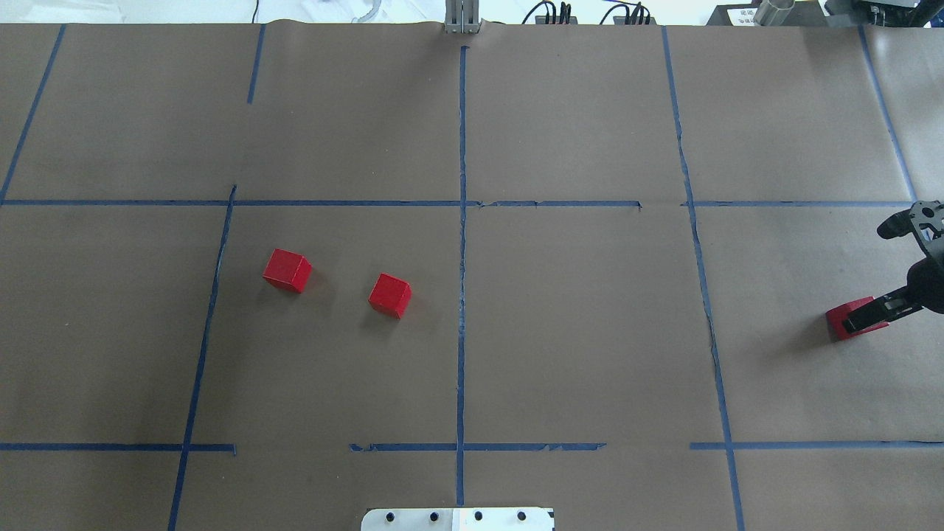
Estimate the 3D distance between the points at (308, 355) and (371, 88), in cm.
51.4
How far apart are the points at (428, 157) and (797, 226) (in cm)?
65.4
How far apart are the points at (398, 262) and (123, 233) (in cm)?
46.8
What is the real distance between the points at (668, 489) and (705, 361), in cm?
19.9
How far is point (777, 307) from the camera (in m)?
0.83
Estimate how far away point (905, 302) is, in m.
0.66
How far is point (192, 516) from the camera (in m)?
0.72
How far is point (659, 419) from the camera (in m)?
0.77
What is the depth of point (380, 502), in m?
0.73
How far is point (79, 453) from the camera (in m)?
0.74
